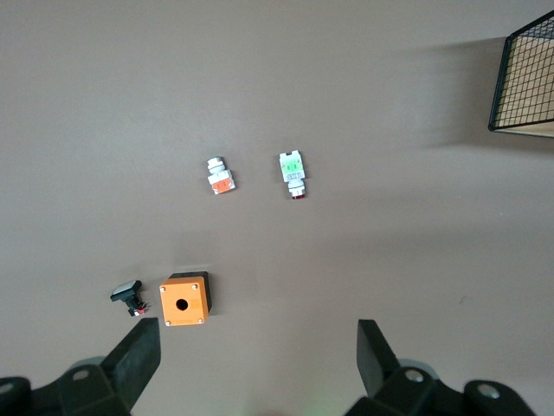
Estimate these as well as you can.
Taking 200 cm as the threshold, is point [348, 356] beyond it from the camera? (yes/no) No
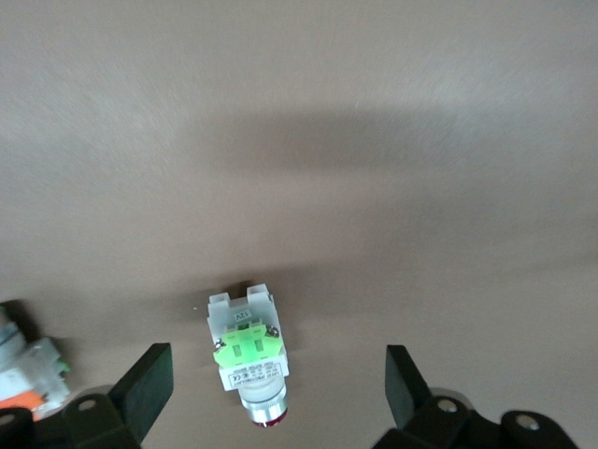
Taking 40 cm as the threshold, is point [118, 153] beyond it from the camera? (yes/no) No
